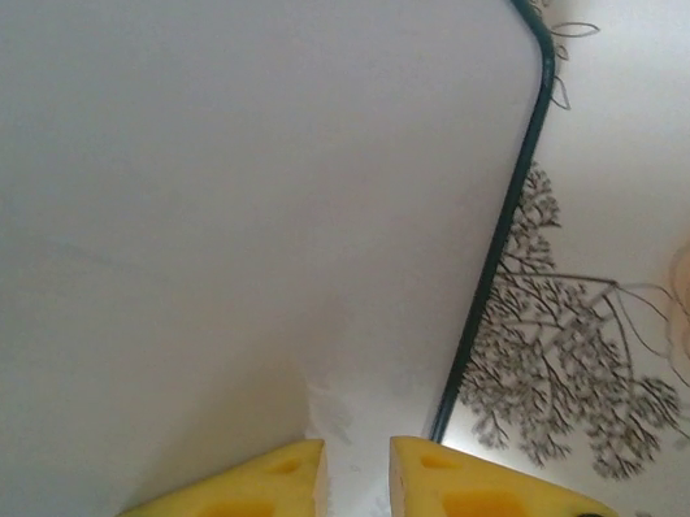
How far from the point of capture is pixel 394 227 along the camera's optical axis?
100 mm

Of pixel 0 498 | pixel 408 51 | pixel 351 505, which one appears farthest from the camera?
pixel 351 505

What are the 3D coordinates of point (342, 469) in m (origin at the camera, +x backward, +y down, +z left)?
(-0.103, 0.043, 0.001)

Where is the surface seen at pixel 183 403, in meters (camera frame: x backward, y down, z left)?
(-0.071, 0.020, 0.023)

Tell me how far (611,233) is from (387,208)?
0.05m

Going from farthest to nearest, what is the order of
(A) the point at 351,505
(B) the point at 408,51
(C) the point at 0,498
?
1. (A) the point at 351,505
2. (B) the point at 408,51
3. (C) the point at 0,498

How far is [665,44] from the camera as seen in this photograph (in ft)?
0.34

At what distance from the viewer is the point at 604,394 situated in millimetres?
104

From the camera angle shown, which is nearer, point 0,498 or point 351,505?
point 0,498

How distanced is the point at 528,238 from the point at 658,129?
0.113ft

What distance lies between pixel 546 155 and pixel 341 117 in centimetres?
6.1

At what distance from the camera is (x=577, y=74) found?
0.381 ft

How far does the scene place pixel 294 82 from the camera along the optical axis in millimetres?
72

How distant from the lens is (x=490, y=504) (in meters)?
0.07

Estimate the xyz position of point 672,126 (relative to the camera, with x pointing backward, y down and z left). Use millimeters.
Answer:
(-102, -27, -67)

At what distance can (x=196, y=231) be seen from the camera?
0.07 m

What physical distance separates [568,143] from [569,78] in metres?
0.02

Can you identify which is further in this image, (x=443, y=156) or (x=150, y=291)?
(x=443, y=156)

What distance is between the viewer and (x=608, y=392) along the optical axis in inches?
4.06

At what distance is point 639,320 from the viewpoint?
10.1 centimetres

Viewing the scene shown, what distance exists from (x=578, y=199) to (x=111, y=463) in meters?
0.10
